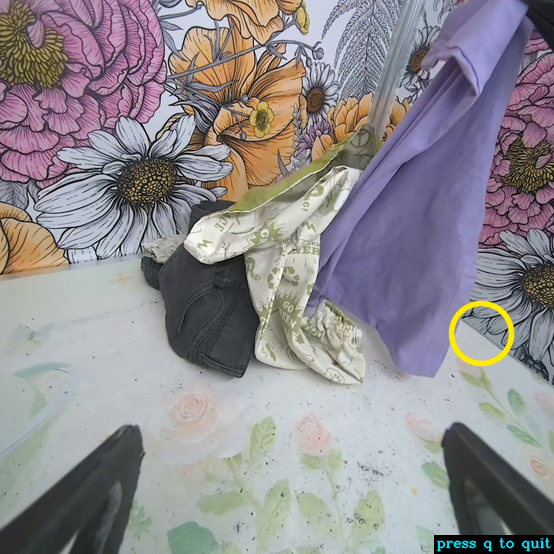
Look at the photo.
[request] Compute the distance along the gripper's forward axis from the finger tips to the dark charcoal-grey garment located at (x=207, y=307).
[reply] 11.2 inches
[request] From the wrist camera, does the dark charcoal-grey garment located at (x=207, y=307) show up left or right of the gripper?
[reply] left
